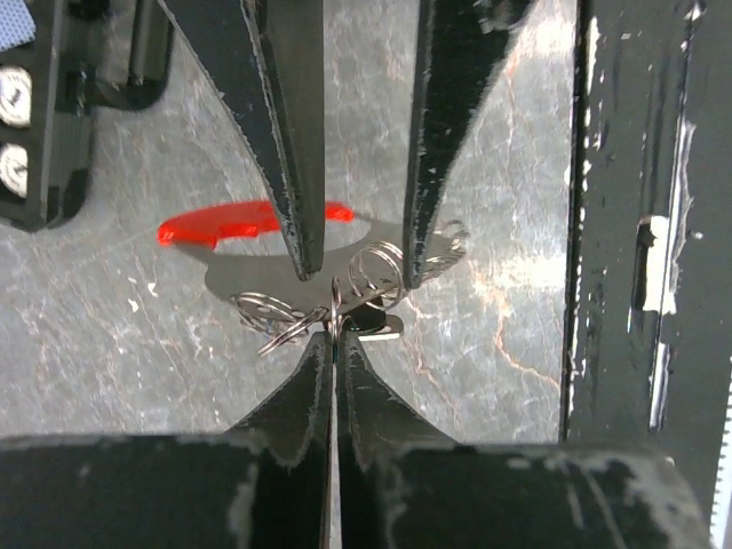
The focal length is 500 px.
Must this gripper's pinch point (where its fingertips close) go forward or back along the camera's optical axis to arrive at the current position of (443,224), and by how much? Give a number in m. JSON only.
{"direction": "forward", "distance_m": 0.223}

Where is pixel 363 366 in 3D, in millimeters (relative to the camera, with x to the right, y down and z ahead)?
(-1, 21, 111)

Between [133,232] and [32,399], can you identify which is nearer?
[133,232]

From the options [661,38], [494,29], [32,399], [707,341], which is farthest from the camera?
[32,399]

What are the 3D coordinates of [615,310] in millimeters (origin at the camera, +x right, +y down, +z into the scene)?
(187, 27, 378)

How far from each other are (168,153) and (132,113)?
0.132 ft

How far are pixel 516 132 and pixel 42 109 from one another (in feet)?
1.05

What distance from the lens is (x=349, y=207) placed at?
0.37 metres

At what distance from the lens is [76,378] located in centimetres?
43.6

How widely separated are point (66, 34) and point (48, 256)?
0.617 feet

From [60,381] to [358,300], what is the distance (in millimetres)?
412

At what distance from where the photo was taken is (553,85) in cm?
34.2

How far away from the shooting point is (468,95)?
0.301 feet

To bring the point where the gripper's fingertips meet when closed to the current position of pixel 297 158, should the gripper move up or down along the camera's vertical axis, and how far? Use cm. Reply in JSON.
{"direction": "up", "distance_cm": 4.5}

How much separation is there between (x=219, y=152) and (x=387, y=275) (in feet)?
0.85

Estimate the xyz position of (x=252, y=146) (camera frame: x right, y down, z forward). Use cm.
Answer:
(-2.5, -2.7, 10.6)

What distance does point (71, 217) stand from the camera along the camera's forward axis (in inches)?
14.25

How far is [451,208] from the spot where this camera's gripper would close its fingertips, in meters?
0.24

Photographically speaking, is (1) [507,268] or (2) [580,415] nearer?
(1) [507,268]

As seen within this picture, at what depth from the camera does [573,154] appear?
1.173 ft

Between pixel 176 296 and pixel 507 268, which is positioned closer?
pixel 507 268

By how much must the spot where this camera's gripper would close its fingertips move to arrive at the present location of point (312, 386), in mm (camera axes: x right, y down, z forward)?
(-1, 3, -51)

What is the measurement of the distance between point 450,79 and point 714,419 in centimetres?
42.1

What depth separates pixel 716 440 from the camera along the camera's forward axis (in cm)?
39.6

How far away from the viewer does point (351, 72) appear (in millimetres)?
349

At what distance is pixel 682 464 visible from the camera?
40.4cm

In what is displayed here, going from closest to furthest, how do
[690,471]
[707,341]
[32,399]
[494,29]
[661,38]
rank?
[494,29], [661,38], [707,341], [690,471], [32,399]
